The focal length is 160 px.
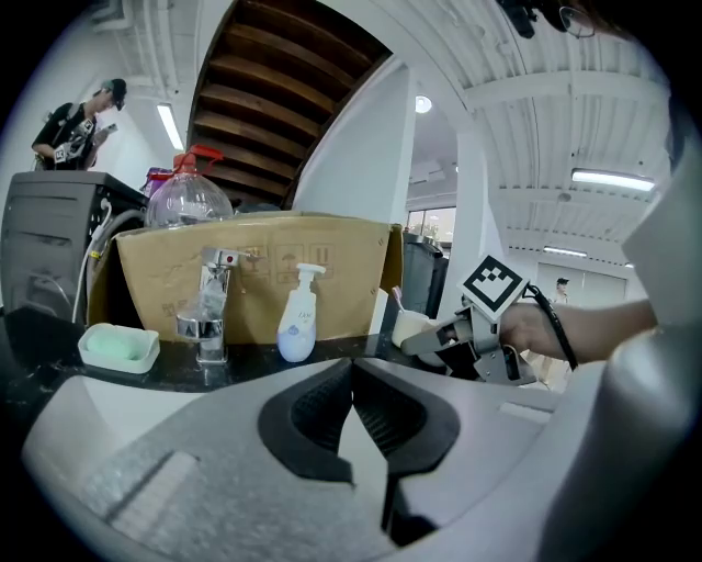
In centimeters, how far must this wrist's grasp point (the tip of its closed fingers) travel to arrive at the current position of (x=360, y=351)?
27.2

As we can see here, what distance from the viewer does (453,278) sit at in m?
1.248

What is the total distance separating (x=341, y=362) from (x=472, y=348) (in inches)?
7.09

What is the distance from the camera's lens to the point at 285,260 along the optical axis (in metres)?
0.277

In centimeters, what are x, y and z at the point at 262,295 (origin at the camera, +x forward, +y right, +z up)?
(27.4, -15.7, -3.0)

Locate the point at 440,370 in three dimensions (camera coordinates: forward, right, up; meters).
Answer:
(0.312, 0.199, -0.203)

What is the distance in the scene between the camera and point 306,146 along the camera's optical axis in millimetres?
1455

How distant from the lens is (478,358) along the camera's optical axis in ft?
0.547

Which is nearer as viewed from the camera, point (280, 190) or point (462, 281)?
point (462, 281)

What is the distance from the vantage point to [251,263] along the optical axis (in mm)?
251

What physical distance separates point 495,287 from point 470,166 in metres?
1.759

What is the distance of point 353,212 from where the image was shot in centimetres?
100.3

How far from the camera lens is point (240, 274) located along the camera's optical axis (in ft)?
0.809

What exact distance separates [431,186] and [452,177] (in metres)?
0.582

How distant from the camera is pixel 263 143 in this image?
1217 mm

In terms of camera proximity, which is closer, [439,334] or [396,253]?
[439,334]

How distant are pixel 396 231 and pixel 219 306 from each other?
38.0cm

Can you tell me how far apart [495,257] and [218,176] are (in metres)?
2.245

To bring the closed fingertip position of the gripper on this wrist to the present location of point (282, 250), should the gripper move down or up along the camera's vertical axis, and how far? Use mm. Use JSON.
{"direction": "up", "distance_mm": 102}

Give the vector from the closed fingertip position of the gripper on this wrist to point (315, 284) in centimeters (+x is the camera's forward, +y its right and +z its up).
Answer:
(21.0, -7.7, 4.2)

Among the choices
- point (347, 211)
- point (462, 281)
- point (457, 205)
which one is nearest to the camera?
point (462, 281)

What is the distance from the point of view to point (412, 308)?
41.37 inches

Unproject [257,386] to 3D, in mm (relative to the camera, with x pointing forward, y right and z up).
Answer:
(66, -46, -53)

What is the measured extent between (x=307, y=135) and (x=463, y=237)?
5.678ft

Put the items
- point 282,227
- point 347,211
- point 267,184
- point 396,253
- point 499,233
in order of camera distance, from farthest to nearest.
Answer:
1. point 499,233
2. point 267,184
3. point 347,211
4. point 396,253
5. point 282,227

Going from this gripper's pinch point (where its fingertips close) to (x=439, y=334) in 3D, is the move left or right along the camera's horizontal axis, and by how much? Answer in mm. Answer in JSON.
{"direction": "right", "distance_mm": 111}

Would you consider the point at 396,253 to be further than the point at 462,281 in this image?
Yes
